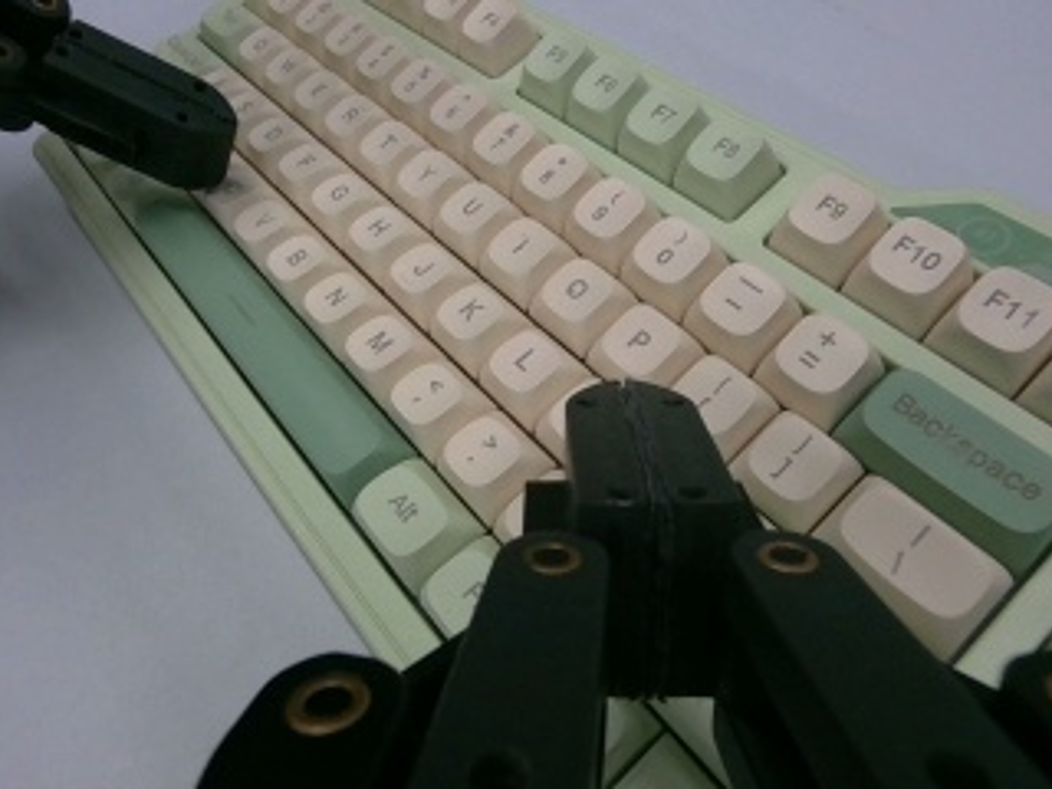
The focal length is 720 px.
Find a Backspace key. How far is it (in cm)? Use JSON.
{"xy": [964, 471], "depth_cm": 11.6}
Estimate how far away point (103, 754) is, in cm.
14.9
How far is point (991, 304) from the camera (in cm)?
12.6
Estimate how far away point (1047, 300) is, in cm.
12.3
